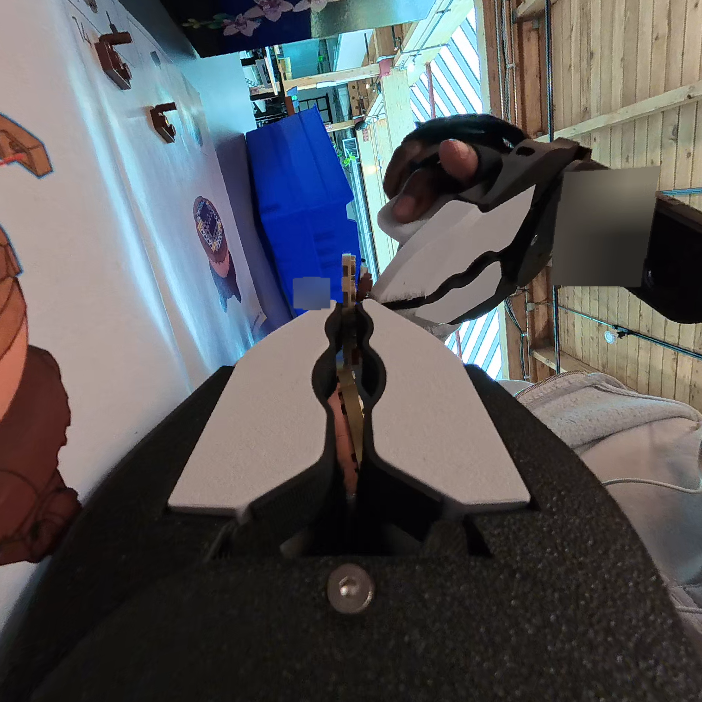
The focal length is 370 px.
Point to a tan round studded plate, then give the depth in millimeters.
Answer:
(347, 274), 135 millimeters

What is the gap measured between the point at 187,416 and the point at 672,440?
367 millimetres

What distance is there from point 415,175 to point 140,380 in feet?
0.469

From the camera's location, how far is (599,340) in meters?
3.884

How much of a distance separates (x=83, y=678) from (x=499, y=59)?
5.123 meters

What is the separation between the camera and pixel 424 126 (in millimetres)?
201

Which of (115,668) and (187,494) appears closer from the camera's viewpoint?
(115,668)

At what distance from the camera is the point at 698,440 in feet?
0.959

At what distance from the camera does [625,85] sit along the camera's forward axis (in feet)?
9.568

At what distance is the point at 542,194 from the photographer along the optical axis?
17.3 cm

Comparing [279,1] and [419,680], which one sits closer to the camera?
[419,680]

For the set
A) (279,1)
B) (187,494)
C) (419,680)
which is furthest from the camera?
(279,1)

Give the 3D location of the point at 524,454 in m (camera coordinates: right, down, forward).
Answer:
(0.033, 0.019, 0.073)

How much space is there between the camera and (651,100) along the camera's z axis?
2436mm

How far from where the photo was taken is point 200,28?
246 millimetres

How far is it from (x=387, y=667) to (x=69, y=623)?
0.043 meters

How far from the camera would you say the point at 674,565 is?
0.258m

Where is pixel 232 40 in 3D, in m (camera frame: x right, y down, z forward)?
(-0.090, -0.237, 0.267)
